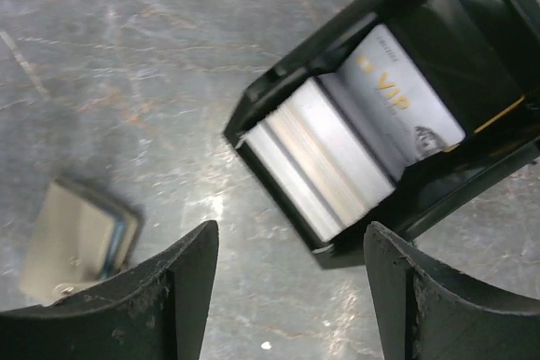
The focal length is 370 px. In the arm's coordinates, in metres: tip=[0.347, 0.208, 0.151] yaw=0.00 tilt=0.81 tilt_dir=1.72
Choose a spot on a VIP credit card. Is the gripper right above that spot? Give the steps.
VIP credit card: at (391, 90)
Where the gripper would land: (309, 204)
Gap right in the picture: about 0.051 m
Gap up in the picture: about 0.072 m
Picture right, in the arm's axes = (cos(yaw), sin(yaw)) = (cos(0.00), sin(0.00)) = (1.000, 0.000)
Picture up, in the arm's axes = (-sin(yaw), cos(yaw)) = (0.000, 1.000)
Move = gap right * picture right + gap up * picture up = 0.051 * (1.000, 0.000) + 0.072 * (0.000, 1.000) = (0.051, 0.072) m
Target = tip + move = (0.347, 0.208) + (0.051, 0.072) = (0.398, 0.280) m
Length of the move = sqrt(0.051^2 + 0.072^2) = 0.088 m
Lined up (within 0.02 m)? 0.088 >= 0.02, so no
